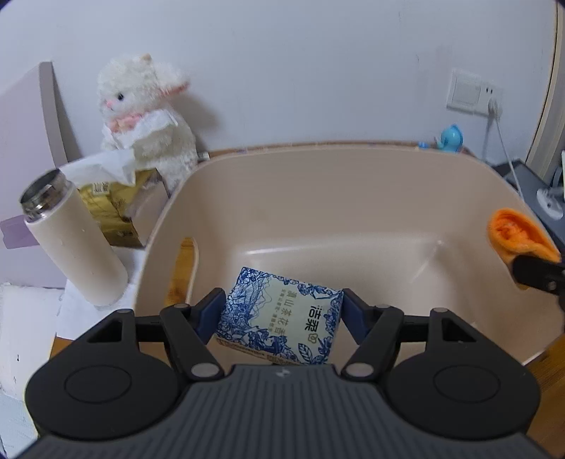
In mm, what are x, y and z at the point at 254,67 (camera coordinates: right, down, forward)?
(-48, -269, 378)

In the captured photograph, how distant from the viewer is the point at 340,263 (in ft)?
0.900

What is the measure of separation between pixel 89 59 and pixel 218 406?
545mm

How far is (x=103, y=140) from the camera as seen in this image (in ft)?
1.040

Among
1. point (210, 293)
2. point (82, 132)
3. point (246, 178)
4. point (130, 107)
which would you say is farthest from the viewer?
point (82, 132)

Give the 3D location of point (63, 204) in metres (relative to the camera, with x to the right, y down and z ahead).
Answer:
(-0.190, -0.022, 0.167)

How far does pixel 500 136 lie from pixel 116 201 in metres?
0.825

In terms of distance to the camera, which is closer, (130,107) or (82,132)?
(130,107)

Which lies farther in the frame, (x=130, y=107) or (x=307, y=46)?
(x=307, y=46)

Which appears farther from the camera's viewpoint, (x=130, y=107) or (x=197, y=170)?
(x=130, y=107)

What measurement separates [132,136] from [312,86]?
0.304 m

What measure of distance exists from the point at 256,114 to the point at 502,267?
436 mm

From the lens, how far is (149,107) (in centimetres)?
31.1

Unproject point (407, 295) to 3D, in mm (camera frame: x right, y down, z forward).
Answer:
(127, 68, 242)

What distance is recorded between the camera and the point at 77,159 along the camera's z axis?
435mm

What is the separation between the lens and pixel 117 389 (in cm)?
4.4

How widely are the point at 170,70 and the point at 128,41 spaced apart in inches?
5.47

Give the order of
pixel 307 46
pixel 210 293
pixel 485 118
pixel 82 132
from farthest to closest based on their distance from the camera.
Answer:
1. pixel 485 118
2. pixel 82 132
3. pixel 307 46
4. pixel 210 293

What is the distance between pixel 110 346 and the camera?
60 mm

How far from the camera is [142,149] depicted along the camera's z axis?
30.9cm

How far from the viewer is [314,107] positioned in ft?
1.439

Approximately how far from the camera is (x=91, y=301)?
23.5 centimetres

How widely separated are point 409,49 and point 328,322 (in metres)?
0.484
